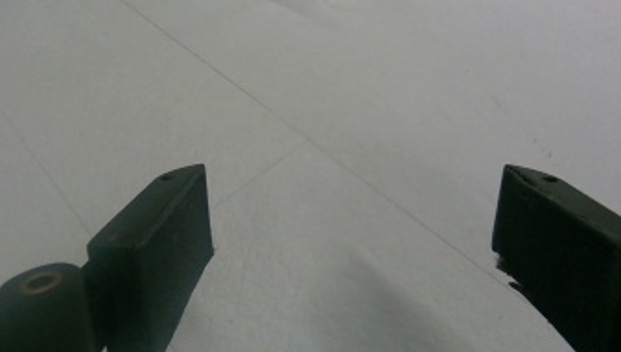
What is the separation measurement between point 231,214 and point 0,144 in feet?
0.371

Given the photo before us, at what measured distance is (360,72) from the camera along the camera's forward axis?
0.210m

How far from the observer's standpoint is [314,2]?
253 mm

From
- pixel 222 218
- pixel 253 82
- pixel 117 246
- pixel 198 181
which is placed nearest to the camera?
pixel 117 246

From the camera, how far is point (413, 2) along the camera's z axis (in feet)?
0.832

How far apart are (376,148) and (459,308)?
2.94 inches

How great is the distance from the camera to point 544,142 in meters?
0.181

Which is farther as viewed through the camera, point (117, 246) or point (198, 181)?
point (198, 181)

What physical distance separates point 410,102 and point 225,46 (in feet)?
0.350

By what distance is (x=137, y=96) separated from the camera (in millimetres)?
199

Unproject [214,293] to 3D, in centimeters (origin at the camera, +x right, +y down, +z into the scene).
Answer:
(-3.2, 4.0, 13.7)

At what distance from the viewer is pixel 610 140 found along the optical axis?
18.1cm

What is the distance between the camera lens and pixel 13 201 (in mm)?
160

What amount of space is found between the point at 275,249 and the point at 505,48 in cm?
17.6

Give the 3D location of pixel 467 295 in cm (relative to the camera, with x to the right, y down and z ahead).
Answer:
(5.4, 4.1, 13.7)

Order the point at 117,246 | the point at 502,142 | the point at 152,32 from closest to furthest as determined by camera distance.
1. the point at 117,246
2. the point at 502,142
3. the point at 152,32

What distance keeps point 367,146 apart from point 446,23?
116 mm

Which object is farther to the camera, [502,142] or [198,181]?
[502,142]

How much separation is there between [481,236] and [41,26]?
266 mm

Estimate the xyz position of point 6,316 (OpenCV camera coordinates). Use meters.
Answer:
(-0.042, 0.019, 0.056)

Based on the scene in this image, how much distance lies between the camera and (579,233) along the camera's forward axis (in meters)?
0.072

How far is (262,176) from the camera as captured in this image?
0.168 metres

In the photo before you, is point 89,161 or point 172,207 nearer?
point 172,207
